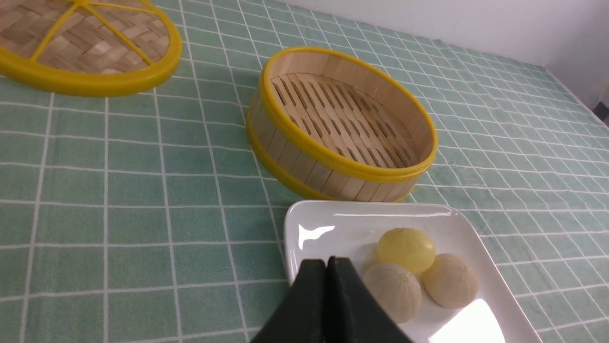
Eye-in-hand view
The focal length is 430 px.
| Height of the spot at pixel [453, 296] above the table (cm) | 3.0 |
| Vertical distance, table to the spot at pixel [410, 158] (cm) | 3.4 |
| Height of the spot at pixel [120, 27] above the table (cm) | 3.3 |
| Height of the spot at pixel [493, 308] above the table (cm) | 0.0 |
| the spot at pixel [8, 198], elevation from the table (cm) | 0.0 |
